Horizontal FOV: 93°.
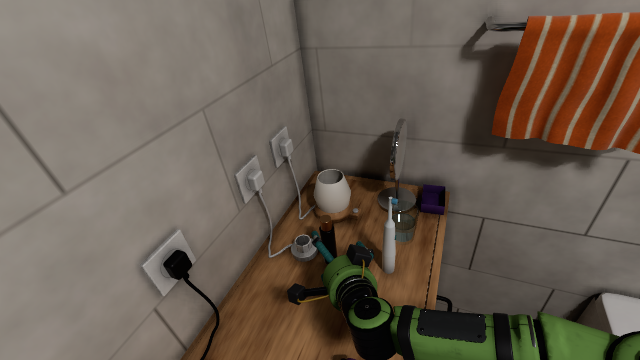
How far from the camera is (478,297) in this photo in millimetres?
1143

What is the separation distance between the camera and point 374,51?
30.32 inches

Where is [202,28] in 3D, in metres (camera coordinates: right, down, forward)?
(-0.202, -0.260, 0.522)

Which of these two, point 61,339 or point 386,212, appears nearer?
point 61,339

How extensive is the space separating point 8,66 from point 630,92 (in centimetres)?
91.0

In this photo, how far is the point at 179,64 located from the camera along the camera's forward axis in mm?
490

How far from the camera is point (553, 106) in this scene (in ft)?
2.02

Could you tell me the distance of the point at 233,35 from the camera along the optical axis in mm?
594

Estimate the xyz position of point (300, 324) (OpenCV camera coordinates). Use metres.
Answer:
(-0.040, 0.295, 0.620)

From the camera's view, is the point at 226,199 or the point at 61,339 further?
the point at 226,199

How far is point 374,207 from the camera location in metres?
0.88

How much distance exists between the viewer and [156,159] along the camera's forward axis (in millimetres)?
477

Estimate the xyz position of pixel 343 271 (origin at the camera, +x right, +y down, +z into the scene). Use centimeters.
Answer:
(3.8, 14.7, 48.9)

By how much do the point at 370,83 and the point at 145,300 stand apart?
70.3cm

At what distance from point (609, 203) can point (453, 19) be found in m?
0.61

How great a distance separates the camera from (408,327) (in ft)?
1.22

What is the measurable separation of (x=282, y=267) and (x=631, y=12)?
32.18 inches

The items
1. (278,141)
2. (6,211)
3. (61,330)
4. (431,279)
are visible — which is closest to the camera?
(6,211)

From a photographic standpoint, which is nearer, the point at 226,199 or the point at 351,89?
the point at 226,199

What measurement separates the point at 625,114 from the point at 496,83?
0.23 metres

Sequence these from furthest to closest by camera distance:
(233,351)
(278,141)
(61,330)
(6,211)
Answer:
(278,141), (233,351), (61,330), (6,211)

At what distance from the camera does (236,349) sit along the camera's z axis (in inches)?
23.39

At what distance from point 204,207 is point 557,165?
839 millimetres
